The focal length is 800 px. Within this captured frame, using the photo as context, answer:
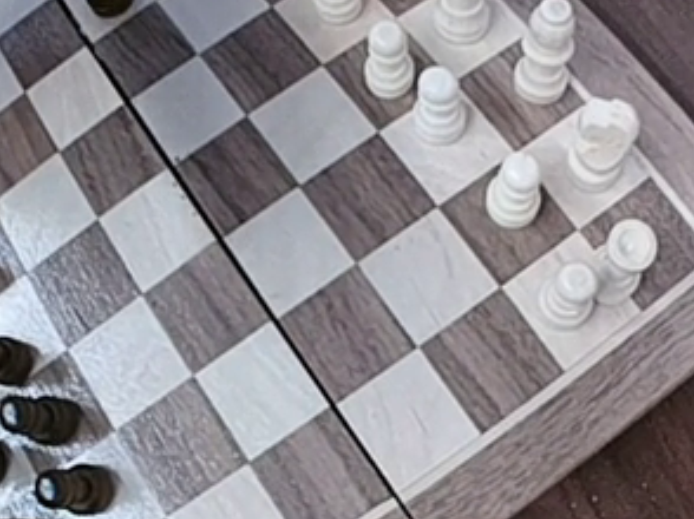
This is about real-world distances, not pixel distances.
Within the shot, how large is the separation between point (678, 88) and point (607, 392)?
0.120 m

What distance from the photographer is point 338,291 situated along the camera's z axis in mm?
233

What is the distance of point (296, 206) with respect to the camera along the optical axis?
0.793 feet

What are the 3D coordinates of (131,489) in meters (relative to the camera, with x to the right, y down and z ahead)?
(-0.063, 0.067, 0.222)

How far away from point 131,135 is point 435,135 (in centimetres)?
9.9

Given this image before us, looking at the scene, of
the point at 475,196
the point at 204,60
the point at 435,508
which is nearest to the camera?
the point at 435,508

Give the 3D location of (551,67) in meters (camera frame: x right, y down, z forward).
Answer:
(0.059, -0.056, 0.224)

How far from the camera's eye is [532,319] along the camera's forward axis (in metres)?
0.225

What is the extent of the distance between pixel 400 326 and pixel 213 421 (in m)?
0.060

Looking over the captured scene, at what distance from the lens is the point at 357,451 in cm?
21.9

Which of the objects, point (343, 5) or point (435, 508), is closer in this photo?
point (435, 508)

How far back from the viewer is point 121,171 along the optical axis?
0.252 metres

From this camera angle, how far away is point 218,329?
233 mm

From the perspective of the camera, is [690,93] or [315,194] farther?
[690,93]

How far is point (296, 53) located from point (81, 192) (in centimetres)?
8.4

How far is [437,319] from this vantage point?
22.7 centimetres

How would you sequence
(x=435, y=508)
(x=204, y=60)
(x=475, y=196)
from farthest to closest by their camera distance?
(x=204, y=60) > (x=475, y=196) > (x=435, y=508)

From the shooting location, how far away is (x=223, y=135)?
0.251 metres

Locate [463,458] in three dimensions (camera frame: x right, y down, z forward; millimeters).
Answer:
(33, 55, 215)

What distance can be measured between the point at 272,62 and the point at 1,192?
102 mm

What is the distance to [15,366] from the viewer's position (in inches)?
9.07

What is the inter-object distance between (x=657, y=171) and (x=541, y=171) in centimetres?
3.7

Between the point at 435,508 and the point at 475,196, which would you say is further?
the point at 475,196
